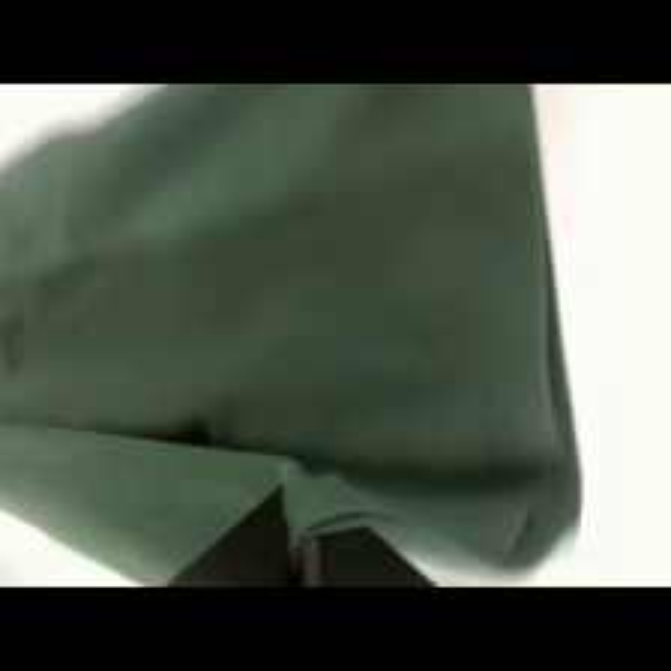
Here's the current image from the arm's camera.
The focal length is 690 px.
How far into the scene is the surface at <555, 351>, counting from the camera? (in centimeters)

22 centimeters

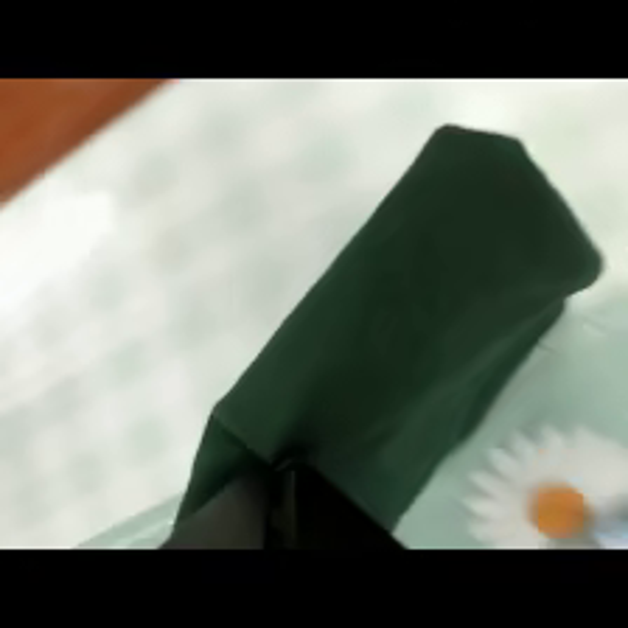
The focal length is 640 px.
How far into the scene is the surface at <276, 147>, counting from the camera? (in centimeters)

57 centimeters

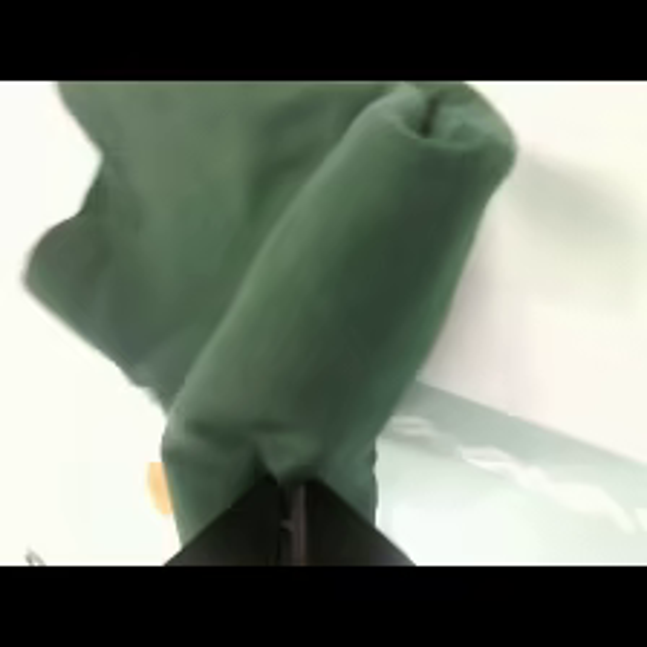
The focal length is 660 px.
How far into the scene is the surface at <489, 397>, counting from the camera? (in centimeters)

23 centimeters

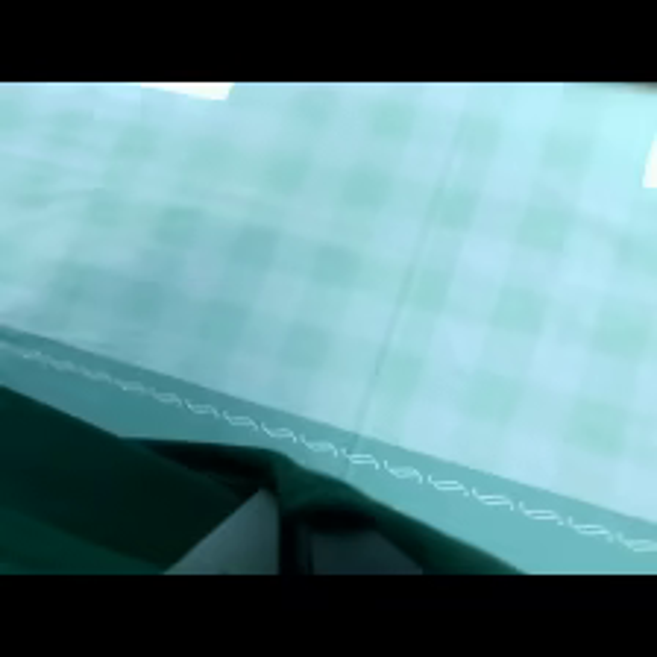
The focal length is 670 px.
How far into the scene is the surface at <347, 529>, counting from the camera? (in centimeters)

15 centimeters

